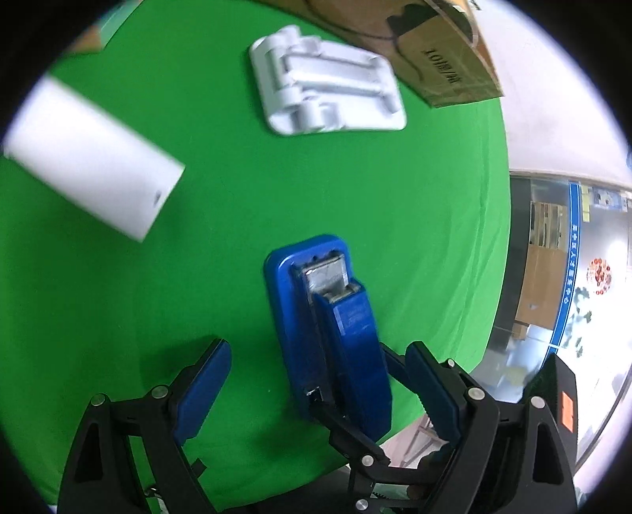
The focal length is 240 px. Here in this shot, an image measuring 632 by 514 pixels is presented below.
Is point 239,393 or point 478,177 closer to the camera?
point 239,393

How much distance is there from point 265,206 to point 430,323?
0.748 ft

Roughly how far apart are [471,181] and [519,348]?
7.460 ft

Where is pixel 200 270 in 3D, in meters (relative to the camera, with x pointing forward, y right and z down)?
(0.117, -0.061, -0.001)

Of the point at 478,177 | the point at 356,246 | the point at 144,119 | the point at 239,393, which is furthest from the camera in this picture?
the point at 478,177

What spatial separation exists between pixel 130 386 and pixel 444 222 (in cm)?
31.3

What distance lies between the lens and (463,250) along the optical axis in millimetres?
285

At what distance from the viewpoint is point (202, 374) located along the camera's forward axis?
3.35 inches

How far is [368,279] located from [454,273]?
16.1cm

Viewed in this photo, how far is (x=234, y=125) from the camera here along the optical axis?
0.11 metres

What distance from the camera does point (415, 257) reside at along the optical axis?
8.50 inches

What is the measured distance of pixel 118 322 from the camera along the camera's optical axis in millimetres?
94

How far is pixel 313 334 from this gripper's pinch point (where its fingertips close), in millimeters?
13

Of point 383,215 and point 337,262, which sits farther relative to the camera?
point 383,215

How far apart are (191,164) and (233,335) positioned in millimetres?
97

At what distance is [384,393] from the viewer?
0.480 ft

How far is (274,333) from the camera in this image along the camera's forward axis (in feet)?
0.48

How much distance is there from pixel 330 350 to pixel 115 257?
5.12 inches

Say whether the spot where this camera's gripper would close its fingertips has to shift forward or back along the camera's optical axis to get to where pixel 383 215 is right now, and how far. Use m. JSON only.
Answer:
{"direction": "forward", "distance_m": 0.052}

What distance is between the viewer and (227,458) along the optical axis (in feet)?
0.47

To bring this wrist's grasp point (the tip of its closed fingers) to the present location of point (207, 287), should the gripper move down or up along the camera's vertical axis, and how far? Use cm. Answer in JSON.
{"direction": "up", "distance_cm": 2.7}

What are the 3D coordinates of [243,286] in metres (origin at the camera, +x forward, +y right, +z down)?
(0.132, -0.041, 0.008)

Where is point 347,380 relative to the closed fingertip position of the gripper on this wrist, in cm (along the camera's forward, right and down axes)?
(0.5, 1.8, 3.0)

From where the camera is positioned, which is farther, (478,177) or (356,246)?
(478,177)

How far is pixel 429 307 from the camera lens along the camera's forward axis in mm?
250

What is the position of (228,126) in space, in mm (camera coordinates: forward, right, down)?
(108, -48, -78)

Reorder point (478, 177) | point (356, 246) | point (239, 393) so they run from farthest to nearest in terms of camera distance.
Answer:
1. point (478, 177)
2. point (356, 246)
3. point (239, 393)
